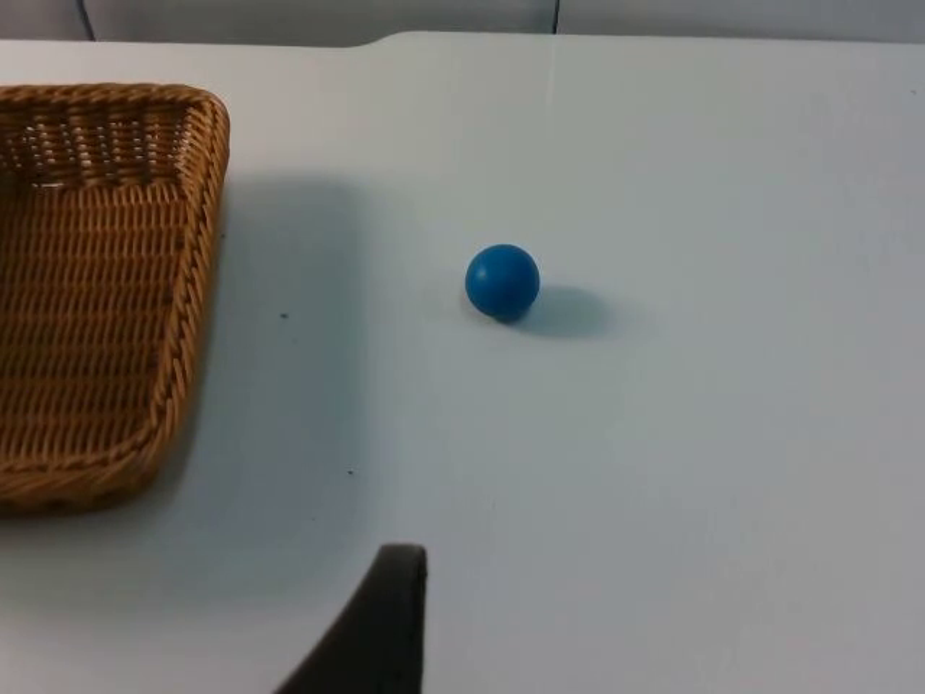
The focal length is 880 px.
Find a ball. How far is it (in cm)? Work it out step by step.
Position in the image: (502, 279)
Edges: (486, 315), (519, 248)
Apparent size = √((519 − 486)² + (315 − 248)²) = 75 px
True size ≈ 4.3 cm
Depth = focal length × true size ÷ apparent size = 880 × 4.3 ÷ 75 = 50.5 cm
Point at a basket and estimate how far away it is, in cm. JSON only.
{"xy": [87, 276], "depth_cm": 53.4}
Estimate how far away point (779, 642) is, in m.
0.40
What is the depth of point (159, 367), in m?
0.44
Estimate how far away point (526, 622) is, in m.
0.41
